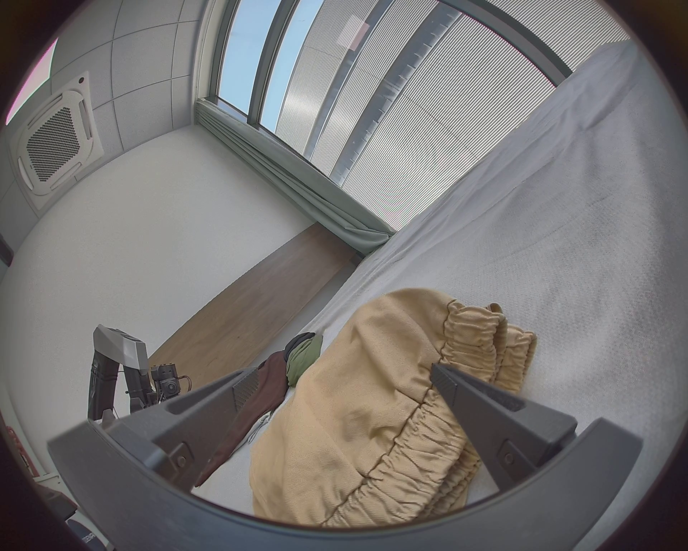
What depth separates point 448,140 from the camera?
0.730 meters

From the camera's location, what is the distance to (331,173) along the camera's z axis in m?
1.185

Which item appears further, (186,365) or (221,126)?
(221,126)

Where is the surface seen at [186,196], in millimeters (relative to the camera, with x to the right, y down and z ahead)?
(-1189, -609, 1083)

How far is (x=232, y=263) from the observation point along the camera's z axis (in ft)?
3.432

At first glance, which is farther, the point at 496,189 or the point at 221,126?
the point at 221,126

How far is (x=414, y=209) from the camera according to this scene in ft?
3.439

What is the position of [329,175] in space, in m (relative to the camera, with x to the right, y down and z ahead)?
(-0.092, -0.701, 1.203)

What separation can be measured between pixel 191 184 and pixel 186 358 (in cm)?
130.3

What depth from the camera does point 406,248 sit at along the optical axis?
49.6cm

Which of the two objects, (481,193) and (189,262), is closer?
(481,193)

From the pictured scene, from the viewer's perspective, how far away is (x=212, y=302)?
875 millimetres

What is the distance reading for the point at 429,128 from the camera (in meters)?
0.742

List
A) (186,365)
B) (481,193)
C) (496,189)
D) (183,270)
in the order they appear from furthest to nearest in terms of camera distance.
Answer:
(183,270) → (186,365) → (481,193) → (496,189)

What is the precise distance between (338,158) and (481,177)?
948 mm

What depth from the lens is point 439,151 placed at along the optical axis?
78.6cm

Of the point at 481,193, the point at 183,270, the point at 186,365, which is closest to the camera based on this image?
the point at 481,193

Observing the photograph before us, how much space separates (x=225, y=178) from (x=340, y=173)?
986 mm

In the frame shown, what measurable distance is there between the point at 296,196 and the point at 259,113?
948 mm

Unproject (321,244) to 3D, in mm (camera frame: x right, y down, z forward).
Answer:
(-154, -228, 1318)

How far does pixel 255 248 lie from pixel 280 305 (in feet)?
1.439

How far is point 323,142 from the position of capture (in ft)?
3.532

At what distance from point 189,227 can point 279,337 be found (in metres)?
0.954
